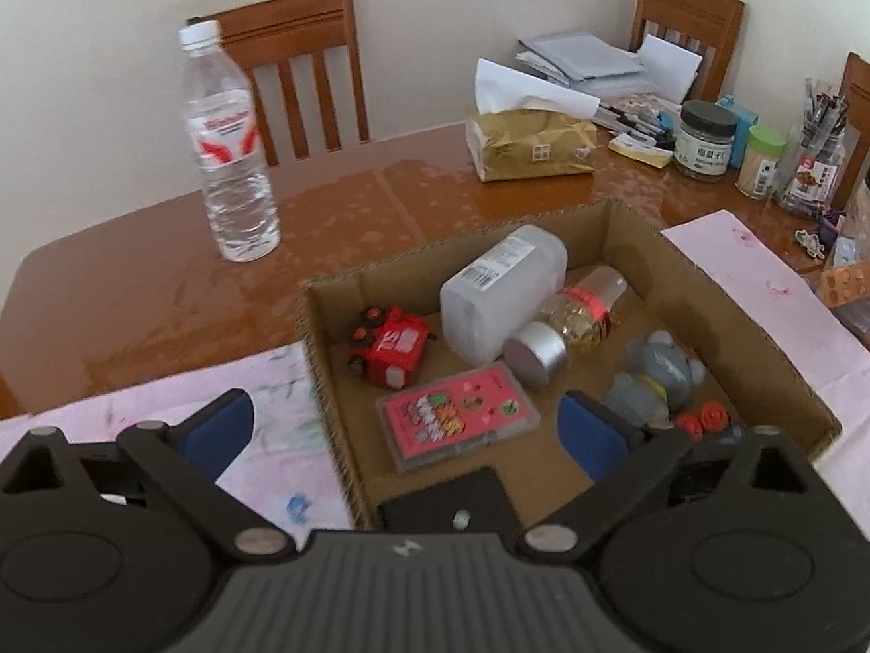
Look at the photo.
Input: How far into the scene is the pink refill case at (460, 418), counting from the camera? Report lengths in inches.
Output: 10.9 inches
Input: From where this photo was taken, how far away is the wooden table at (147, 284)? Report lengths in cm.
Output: 43.8 centimetres
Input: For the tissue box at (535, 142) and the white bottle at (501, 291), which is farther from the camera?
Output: the tissue box
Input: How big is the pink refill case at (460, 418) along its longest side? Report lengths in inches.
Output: 3.4 inches
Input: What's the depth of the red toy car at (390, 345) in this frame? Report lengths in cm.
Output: 30.4 centimetres
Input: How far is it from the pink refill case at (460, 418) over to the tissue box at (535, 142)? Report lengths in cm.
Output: 32.4 centimetres
